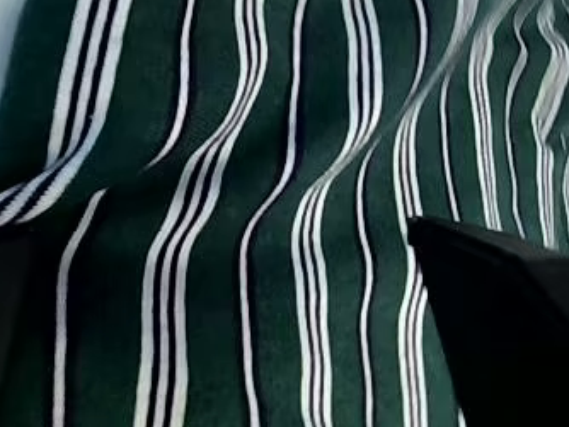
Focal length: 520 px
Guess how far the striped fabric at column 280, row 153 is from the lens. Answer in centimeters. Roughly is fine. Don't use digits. Thirteen centimetres
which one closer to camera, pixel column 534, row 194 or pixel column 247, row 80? Pixel column 247, row 80
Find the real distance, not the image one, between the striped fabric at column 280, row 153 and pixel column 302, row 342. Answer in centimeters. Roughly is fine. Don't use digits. Five centimetres
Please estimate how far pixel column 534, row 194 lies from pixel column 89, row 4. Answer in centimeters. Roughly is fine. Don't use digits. Nineteen centimetres
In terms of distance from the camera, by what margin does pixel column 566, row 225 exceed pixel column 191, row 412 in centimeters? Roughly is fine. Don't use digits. Thirteen centimetres
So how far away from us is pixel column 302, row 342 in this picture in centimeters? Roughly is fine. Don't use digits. Thirteen centimetres
